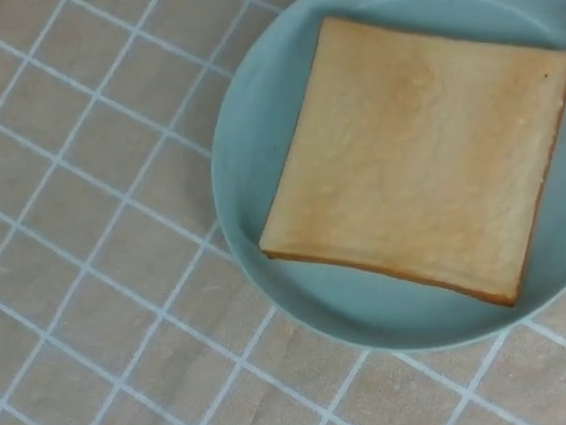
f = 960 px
Which one is more in the foreground, the spot at pixel <534, 112> or the spot at pixel <202, 27>?
Answer:
the spot at pixel <534, 112>
I want to know how far the spot at pixel <105, 292> is from the camera. (Unit: centimeters) No need to be exact.
Answer:
48 cm
Say the depth of the spot at pixel <344, 252>. (Unit: centimeters) No need to be exact.
Answer:
44 cm
Tell me the distance between the spot at pixel <480, 306> and the spot at pixel <202, 27>. (Unit: centimeters) No need to be exact.
Answer:
21 cm
